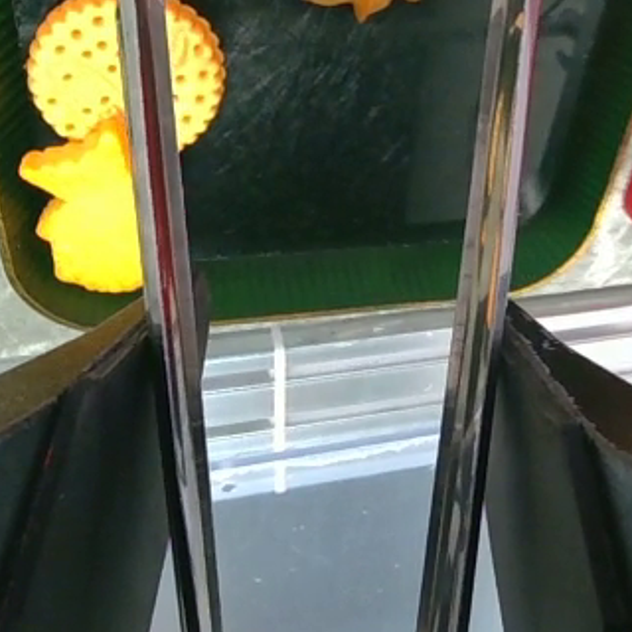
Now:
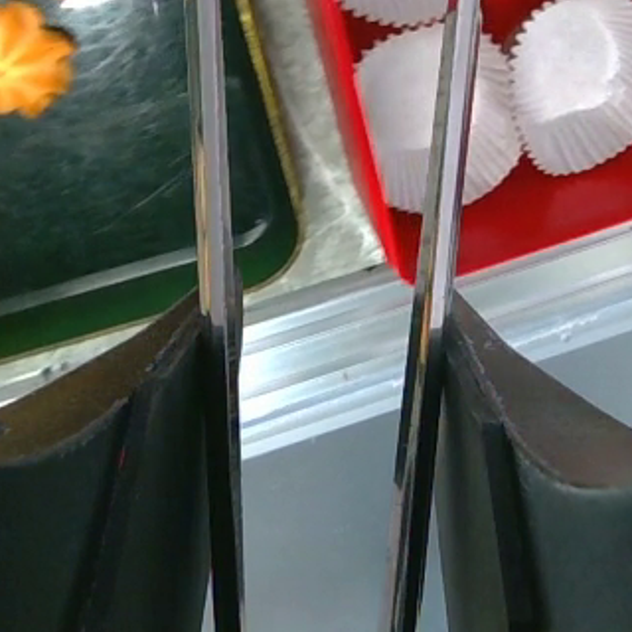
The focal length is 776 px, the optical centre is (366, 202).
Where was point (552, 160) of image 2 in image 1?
out of view
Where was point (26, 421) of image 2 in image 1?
on the gripper
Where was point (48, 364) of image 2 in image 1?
hidden
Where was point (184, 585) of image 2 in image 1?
on the gripper
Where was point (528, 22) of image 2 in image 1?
out of view
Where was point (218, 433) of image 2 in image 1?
on the gripper
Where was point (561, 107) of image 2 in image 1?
out of view
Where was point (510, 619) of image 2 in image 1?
on the gripper
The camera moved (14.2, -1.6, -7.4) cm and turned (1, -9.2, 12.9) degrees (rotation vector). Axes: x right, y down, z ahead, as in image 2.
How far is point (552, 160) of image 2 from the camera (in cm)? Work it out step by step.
In image 1: out of view, so can't triangulate
Depth: about 32.5 cm
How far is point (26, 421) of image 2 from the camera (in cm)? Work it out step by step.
In image 1: it moves with the camera, so can't triangulate
Depth: about 7.7 cm
